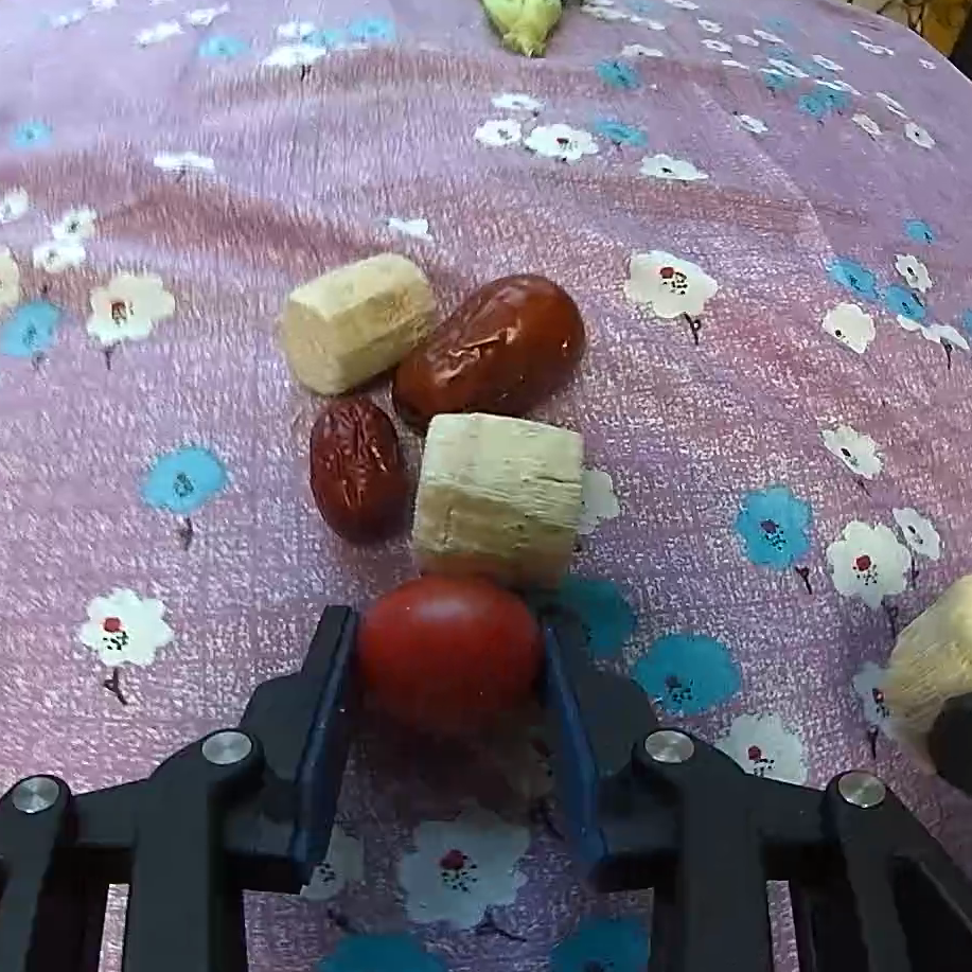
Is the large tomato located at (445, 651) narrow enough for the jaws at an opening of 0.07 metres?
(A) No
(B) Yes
(B) Yes
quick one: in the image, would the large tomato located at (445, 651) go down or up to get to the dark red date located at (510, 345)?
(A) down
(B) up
(B) up
